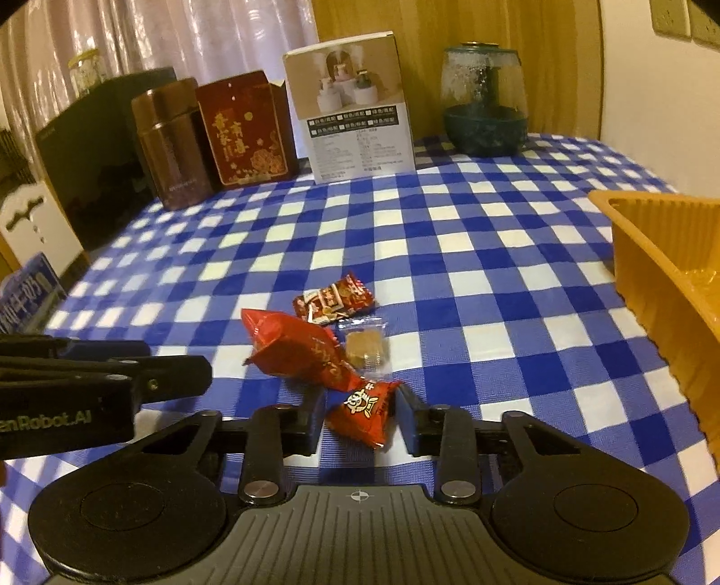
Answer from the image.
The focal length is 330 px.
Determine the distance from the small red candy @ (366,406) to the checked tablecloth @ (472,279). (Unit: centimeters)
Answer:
12.9
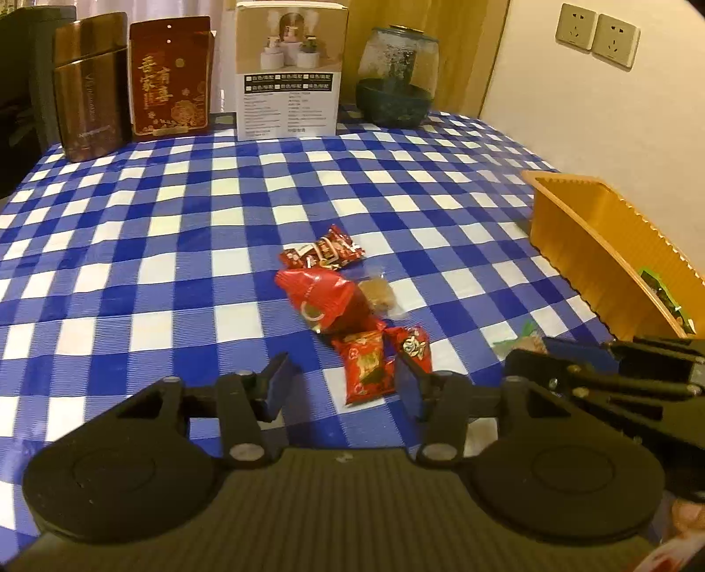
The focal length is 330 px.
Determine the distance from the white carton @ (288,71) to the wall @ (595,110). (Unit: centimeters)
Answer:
50.6
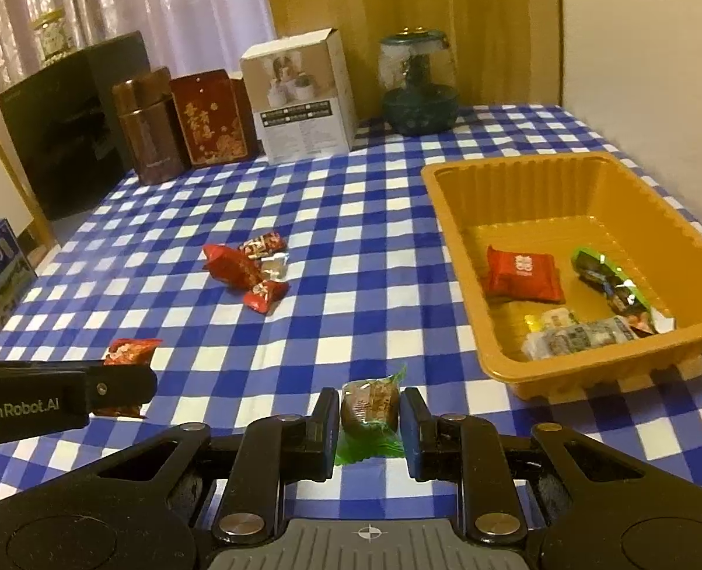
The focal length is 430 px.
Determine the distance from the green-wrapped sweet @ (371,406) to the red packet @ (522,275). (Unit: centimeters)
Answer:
24.4
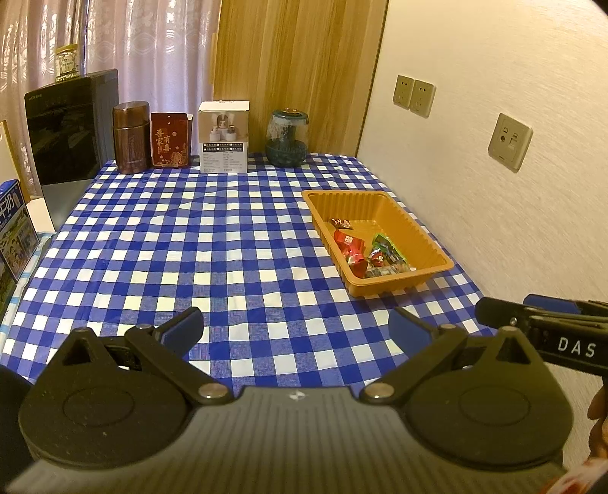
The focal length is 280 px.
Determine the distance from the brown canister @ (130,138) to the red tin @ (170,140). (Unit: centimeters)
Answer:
11.7
